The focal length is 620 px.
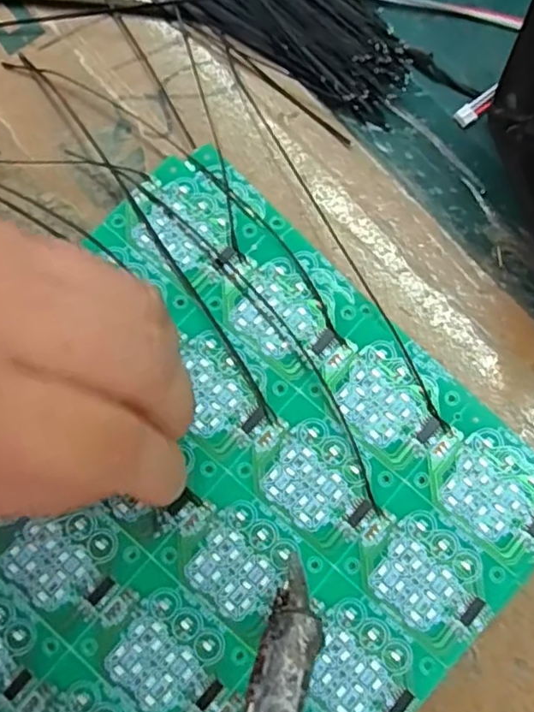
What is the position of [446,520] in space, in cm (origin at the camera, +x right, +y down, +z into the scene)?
(6.5, 5.8, 20.7)

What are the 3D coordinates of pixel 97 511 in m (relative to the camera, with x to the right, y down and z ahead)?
(-0.055, 0.054, 0.224)

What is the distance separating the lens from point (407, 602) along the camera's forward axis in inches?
8.00

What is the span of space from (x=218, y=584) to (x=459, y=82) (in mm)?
227

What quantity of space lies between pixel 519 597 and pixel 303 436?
0.097 metres

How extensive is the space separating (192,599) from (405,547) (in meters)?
0.074

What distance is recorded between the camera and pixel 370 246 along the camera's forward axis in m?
0.247

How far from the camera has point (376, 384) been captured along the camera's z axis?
0.725 feet

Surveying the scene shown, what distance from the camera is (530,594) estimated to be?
0.685ft

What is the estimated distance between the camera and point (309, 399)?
0.223m

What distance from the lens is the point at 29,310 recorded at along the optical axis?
0.517 ft

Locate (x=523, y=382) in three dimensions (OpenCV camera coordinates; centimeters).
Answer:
(10.1, 1.1, 22.5)

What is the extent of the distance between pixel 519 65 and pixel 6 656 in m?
0.271

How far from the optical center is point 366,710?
7.77 inches

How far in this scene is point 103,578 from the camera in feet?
0.716

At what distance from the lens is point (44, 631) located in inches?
8.57
